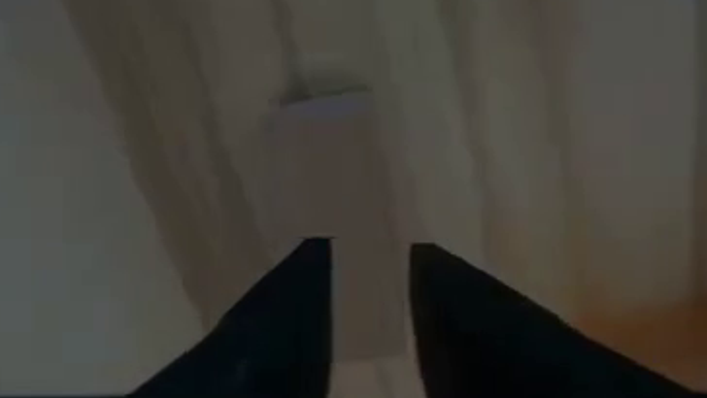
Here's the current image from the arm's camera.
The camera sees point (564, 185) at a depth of 16.8 cm.
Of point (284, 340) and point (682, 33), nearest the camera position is point (284, 340).
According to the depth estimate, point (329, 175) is 16.7 cm from the camera.
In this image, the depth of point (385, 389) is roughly 20.5 cm.
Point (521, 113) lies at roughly 15.9 cm from the camera.
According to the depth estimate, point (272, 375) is 6.4 cm from the camera.
